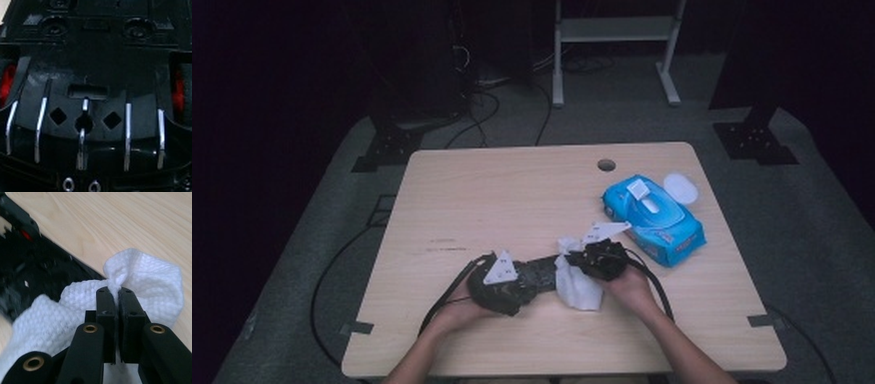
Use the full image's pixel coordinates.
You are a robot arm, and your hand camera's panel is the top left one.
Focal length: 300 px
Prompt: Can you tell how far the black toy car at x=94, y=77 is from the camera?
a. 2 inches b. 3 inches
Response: b.

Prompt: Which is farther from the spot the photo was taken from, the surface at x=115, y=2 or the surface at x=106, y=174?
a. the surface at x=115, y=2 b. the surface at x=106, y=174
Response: a.

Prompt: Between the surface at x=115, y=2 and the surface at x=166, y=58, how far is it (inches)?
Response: 1 inch.

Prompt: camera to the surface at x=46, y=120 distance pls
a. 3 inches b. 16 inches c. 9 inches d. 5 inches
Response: a.

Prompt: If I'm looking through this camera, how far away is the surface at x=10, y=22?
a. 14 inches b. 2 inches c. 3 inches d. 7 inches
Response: c.

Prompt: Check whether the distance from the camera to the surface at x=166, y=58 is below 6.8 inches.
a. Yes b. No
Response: a.

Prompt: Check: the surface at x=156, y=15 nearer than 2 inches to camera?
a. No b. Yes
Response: a.

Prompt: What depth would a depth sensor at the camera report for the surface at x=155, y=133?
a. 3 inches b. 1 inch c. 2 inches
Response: a.

